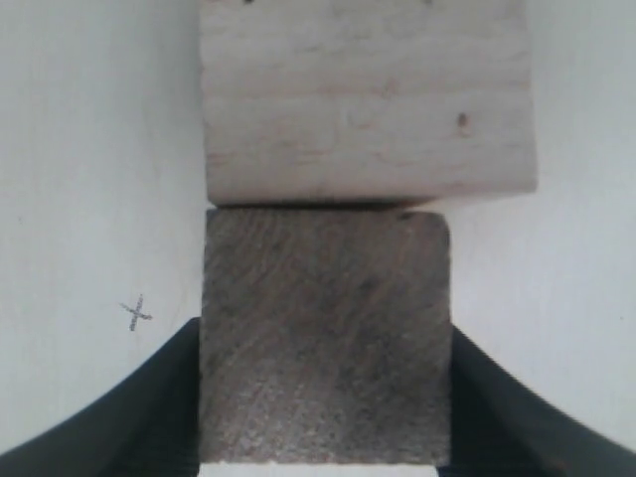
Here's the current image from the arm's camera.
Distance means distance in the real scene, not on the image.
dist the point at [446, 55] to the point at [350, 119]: 2 cm
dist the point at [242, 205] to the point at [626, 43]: 13 cm
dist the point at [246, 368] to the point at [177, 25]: 10 cm
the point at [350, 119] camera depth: 8 cm
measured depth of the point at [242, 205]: 9 cm
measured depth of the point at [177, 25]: 14 cm
